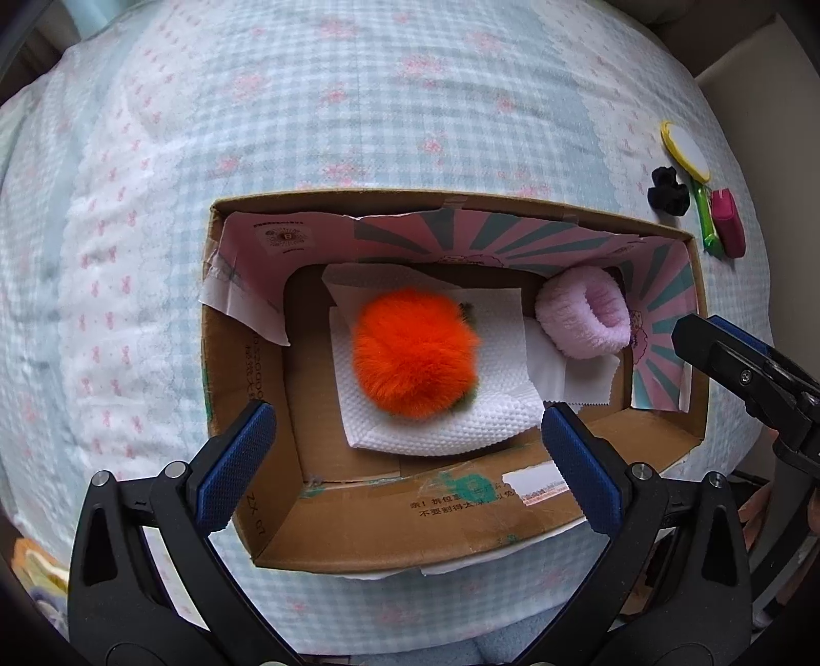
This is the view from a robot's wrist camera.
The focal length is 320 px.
If the fluffy orange pompom were nudged slightly to the right from the camera's view, would the fluffy orange pompom and the lilac plush scrunchie end up further apart or closer together?

closer together

Working leftmost-first in the camera view, which should be grasped before the other, the lilac plush scrunchie or the fluffy orange pompom?

the fluffy orange pompom

To tow the bed cover @ [192, 102] closer to the centre of the photo, which side of it should the rope be tied to, right or left?

right

Suppose a toy car drives from the bed cover @ [192, 102] straight to the photo's left side. Does it have to cross the middle of the photo?

no

